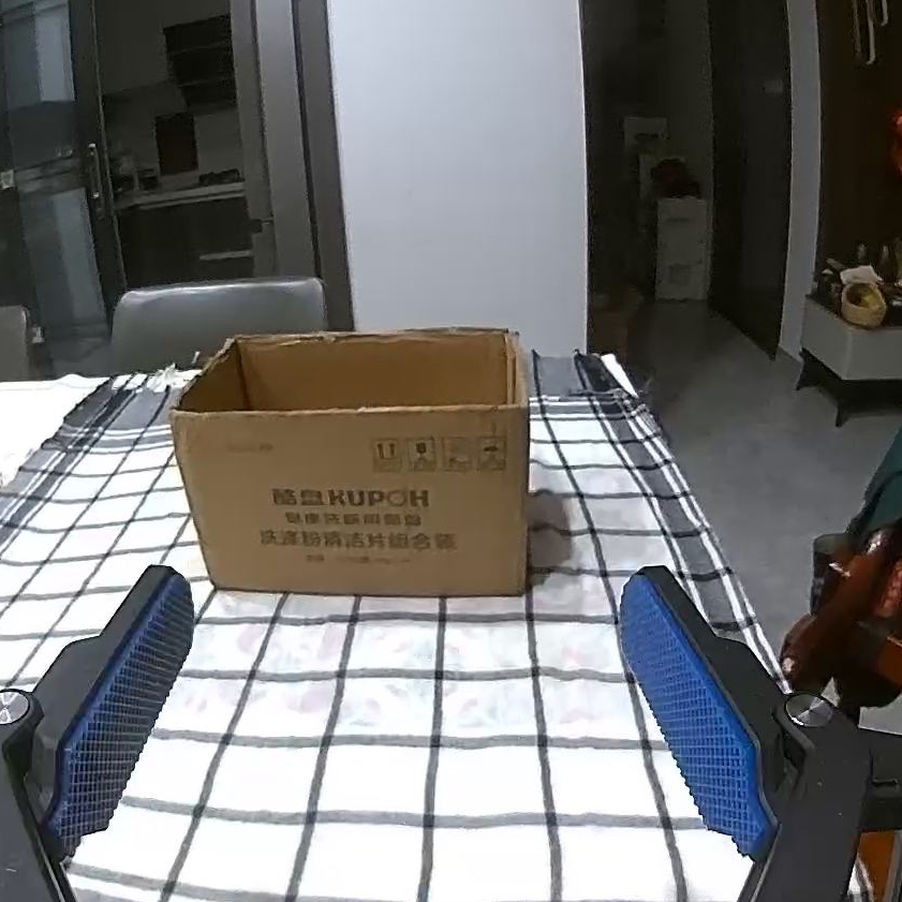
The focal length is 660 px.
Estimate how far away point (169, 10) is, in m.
3.221
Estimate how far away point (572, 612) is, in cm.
42.5
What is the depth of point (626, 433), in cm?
65.8
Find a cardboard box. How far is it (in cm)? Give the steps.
Location: (340, 461)
Edge pixels: (178, 462), (527, 462)
Size in the image = 527 − 178 = 349 px
True size ≈ 22.8 cm
Depth = focal length × true size ÷ size in the image = 660 × 22.8 ÷ 349 = 43.1 cm
